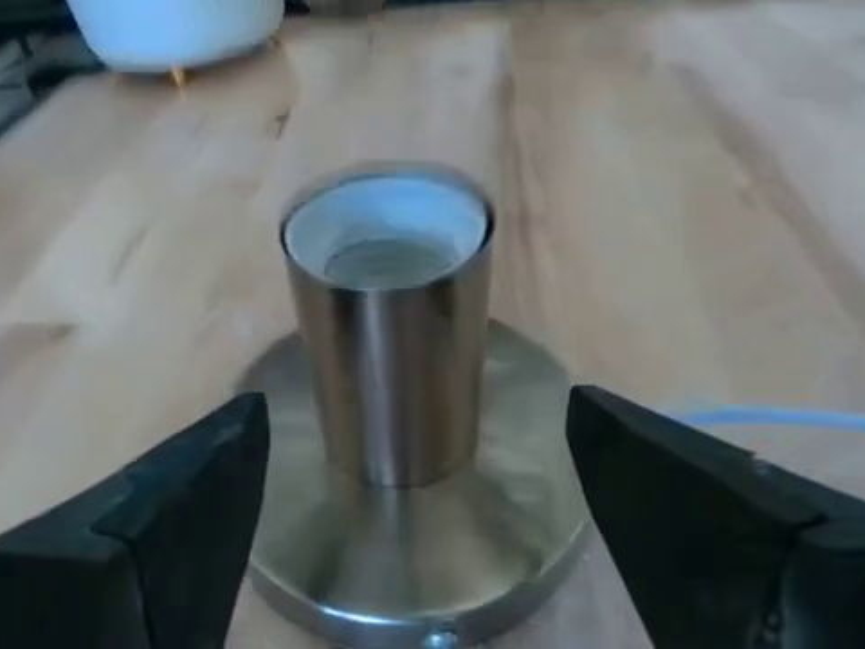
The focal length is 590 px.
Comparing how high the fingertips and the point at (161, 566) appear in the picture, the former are higher.
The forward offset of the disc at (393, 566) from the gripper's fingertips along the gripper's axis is 1.3 cm.
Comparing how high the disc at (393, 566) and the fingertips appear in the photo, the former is lower.
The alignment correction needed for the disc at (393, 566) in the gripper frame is 0.5 cm to the left and 4.5 cm down.
